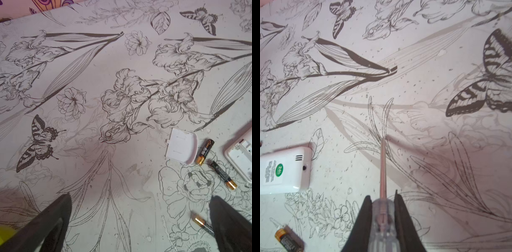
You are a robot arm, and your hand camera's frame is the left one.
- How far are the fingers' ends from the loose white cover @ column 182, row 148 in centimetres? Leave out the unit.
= 15.1
